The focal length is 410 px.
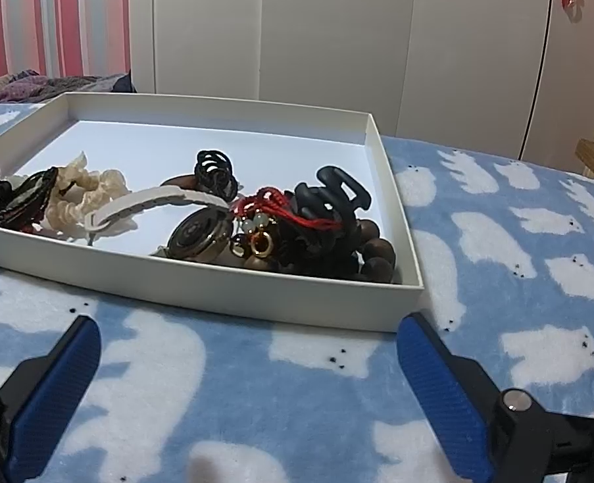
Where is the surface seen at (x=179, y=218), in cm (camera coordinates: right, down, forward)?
(-8.0, -1.5, 26.7)

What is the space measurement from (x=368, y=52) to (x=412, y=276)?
3.107ft

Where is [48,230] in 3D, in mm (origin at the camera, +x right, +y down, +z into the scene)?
(-166, -4, 235)

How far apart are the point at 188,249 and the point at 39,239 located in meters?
0.082

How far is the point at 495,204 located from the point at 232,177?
224mm

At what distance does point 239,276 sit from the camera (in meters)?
0.186

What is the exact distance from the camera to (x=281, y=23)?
0.959m

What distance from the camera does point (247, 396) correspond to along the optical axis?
6.66 inches

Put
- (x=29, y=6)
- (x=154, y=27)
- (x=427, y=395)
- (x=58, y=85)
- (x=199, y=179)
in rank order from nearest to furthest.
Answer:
(x=427, y=395) < (x=199, y=179) < (x=154, y=27) < (x=58, y=85) < (x=29, y=6)

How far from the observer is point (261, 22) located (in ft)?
3.147

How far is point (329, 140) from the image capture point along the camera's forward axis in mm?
391

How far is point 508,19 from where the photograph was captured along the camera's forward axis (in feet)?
2.864

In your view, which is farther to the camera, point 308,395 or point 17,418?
point 308,395

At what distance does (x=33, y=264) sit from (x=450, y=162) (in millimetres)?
370

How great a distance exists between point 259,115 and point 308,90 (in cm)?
74.3

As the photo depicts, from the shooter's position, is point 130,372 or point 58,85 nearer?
point 130,372

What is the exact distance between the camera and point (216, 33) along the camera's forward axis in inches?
38.78

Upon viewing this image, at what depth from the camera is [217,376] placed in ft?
0.577

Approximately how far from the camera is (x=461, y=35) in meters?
0.925

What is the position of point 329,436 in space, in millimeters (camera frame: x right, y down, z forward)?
(15, 83, 157)

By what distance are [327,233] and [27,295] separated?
0.170 metres

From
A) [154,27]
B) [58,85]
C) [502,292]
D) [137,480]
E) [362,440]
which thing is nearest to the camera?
[137,480]

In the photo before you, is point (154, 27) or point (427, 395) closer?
point (427, 395)
